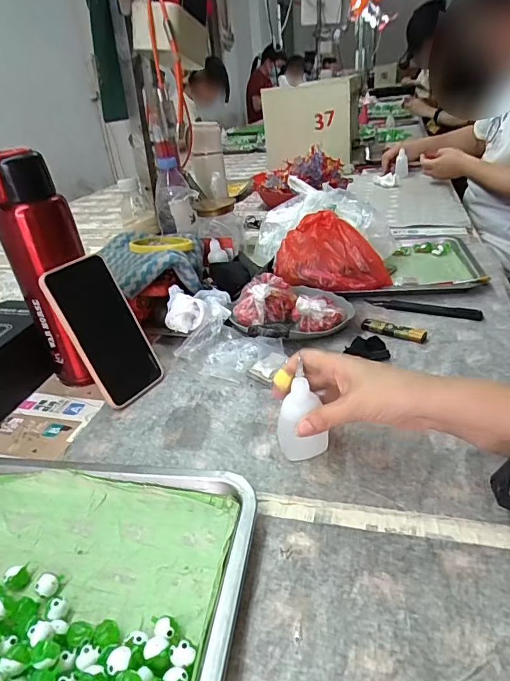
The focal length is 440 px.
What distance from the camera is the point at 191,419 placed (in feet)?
1.503

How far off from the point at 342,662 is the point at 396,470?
15.7 centimetres

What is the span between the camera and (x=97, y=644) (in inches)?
10.60

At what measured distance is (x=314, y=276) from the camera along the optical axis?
0.624m

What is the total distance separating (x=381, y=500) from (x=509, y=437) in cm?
10.6

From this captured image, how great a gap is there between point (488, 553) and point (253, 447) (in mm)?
203

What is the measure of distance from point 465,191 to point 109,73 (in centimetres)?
89.2

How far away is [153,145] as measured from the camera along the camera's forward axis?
0.821 m

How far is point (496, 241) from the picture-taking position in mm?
1083

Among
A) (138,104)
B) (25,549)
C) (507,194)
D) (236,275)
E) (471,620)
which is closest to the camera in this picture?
(471,620)

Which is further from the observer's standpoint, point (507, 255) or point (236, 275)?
point (507, 255)

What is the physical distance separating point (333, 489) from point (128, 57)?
0.751 meters

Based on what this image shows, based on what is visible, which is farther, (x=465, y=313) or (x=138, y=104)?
(x=138, y=104)

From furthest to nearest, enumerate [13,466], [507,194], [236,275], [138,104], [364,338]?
[507,194] → [138,104] → [236,275] → [364,338] → [13,466]

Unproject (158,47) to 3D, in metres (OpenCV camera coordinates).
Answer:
(-0.152, -0.460, 0.686)

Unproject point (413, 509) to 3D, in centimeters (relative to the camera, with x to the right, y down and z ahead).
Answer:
(12.3, 13.1, 33.8)

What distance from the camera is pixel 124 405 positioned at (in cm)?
48.6

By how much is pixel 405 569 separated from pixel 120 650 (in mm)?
188

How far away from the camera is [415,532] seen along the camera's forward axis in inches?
12.69

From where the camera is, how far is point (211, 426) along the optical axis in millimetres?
447

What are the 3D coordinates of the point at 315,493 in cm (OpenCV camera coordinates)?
(5.1, 12.7, 36.2)

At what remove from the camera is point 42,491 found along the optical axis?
0.390 metres

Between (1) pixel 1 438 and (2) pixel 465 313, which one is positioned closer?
(1) pixel 1 438
